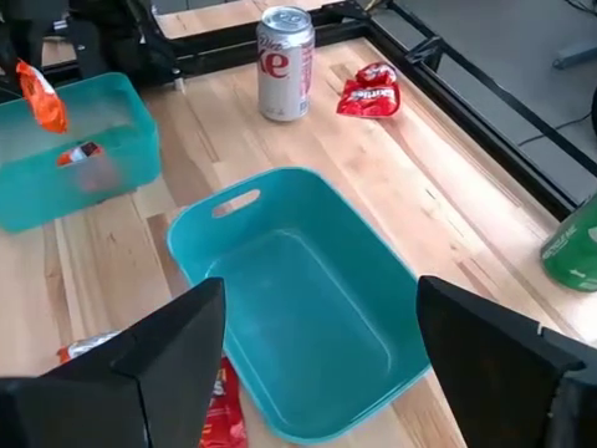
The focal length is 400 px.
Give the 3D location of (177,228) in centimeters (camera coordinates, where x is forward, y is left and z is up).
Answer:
(32.3, 9.8, -0.3)

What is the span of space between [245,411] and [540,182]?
0.397m

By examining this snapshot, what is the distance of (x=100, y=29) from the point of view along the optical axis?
49.2 cm

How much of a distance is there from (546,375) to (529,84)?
2.455 meters

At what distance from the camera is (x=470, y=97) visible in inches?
78.78

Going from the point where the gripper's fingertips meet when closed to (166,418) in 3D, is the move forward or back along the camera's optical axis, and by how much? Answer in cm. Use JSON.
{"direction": "back", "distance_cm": 4.3}

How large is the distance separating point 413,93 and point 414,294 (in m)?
0.363

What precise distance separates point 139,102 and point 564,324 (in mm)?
477

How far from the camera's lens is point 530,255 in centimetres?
41.8

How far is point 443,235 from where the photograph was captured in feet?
1.402

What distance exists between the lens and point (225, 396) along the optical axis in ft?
1.021

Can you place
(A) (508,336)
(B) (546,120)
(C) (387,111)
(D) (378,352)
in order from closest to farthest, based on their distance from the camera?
1. (A) (508,336)
2. (D) (378,352)
3. (C) (387,111)
4. (B) (546,120)

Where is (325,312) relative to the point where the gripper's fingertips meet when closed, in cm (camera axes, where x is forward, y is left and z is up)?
(25.5, -1.6, -6.2)

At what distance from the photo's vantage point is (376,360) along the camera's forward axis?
34.0 cm

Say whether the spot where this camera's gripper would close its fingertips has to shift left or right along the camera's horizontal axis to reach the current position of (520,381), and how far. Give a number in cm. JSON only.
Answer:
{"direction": "right", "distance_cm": 2.9}

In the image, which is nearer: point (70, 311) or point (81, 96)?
point (70, 311)

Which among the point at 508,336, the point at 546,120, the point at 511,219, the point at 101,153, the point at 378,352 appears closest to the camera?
the point at 508,336

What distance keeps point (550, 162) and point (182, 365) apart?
204.1cm

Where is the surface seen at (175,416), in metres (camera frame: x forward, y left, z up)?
(0.070, 0.022, -0.034)

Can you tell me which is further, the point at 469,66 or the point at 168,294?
the point at 469,66

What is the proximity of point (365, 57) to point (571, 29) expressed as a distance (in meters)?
2.569

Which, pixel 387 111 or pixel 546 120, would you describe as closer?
pixel 387 111

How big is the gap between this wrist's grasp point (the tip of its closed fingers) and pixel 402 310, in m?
0.231

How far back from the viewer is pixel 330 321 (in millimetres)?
360

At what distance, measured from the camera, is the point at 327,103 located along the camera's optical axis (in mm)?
548

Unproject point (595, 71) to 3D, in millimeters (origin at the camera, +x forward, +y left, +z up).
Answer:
(2195, -1599, 823)

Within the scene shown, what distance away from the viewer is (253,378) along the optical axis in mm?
321
